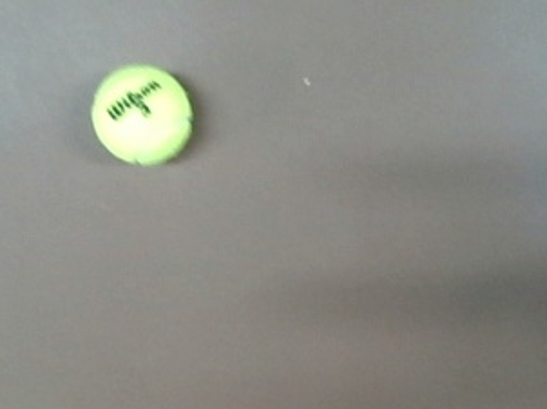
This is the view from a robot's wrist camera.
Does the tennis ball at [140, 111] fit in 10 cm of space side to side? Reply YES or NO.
YES

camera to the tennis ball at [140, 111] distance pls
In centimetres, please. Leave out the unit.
46.8

